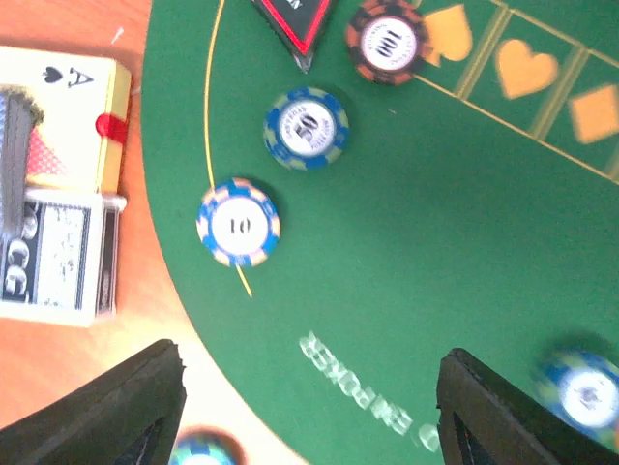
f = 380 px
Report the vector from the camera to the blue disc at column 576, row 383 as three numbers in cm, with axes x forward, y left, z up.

18.3, -13.0, -7.4

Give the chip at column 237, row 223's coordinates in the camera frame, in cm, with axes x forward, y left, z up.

19.1, 3.7, 0.4

